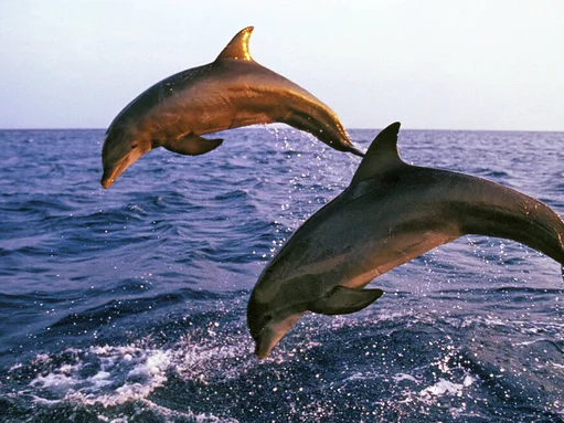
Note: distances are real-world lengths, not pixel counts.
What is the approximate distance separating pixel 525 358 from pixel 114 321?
19.3ft

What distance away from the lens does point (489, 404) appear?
248 inches

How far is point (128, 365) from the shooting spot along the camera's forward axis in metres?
7.44

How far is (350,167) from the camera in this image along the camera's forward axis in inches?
1127

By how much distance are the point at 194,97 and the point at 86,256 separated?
10.0 meters

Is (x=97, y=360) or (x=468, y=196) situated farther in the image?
(x=97, y=360)

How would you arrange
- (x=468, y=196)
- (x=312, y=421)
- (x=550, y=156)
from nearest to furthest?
(x=468, y=196) → (x=312, y=421) → (x=550, y=156)

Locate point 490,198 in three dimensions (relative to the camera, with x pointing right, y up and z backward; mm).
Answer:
(1412, 90, -3963)

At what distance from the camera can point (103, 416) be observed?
624cm

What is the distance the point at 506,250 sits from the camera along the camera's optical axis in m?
13.0

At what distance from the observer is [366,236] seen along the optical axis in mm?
3988

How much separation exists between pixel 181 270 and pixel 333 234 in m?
8.07

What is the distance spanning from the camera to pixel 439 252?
42.5ft

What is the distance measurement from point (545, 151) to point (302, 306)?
54129mm

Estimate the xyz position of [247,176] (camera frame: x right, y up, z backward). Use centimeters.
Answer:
(-158, 164, -2738)

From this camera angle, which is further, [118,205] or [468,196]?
[118,205]

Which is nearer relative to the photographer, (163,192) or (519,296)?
(519,296)

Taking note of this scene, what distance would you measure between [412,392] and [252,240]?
7833 mm

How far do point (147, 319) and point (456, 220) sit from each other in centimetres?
624

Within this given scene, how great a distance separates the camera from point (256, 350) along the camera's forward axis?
458 cm

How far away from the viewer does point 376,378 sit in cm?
689

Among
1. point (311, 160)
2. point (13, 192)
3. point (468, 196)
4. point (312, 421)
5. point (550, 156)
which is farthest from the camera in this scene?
point (550, 156)

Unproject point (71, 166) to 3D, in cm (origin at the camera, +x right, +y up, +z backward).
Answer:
(-1351, 290, -3811)
